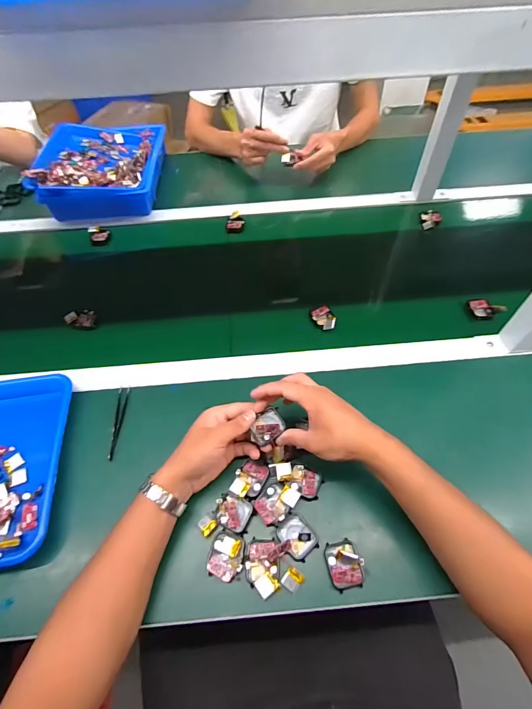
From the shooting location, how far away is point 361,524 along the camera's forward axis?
0.419 m

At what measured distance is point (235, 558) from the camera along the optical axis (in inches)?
15.42

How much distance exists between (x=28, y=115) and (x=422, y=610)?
1.410 meters

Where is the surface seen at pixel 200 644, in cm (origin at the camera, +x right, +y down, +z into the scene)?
(-10.1, 44.5, 53.5)

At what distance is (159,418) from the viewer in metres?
0.557

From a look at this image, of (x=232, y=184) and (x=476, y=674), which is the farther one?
(x=232, y=184)

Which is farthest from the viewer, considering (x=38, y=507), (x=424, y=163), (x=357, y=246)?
(x=357, y=246)

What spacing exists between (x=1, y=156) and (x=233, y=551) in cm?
105.2

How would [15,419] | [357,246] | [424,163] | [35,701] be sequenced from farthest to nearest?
[357,246] > [424,163] > [15,419] > [35,701]

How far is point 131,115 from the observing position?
6.824 ft

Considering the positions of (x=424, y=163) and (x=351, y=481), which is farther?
(x=424, y=163)

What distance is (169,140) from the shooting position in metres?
2.310

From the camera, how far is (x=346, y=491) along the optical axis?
44.0 centimetres

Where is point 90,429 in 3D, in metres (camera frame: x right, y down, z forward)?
(-0.246, 0.106, 0.490)

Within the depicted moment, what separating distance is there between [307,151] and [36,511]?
0.843 m

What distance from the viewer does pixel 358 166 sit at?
101.0 cm

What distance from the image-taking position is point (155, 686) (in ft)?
1.680

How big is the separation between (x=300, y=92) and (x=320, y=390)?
2.936ft

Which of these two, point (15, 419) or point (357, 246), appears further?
point (357, 246)

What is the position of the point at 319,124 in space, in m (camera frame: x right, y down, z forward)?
(0.151, -0.648, 0.981)

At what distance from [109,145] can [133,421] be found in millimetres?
746

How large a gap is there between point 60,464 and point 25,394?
13.3 cm

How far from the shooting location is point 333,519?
422mm
